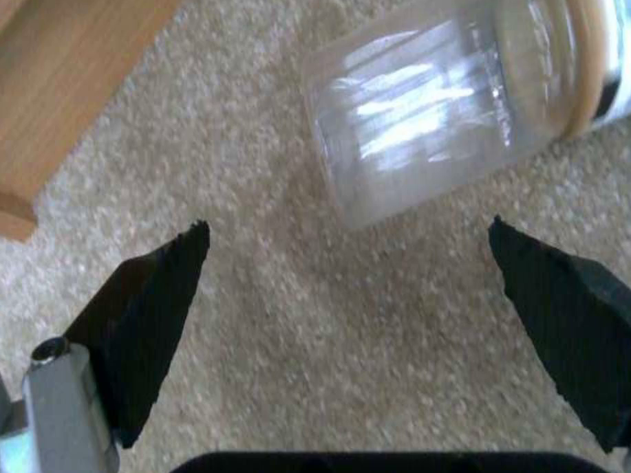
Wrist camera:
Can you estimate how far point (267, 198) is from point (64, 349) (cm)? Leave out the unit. 10.7
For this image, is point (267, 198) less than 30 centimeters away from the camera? yes
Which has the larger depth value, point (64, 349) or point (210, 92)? point (210, 92)
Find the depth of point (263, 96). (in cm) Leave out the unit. 17.8
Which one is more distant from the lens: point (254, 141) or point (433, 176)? point (254, 141)
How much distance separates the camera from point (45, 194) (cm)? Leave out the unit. 21.0
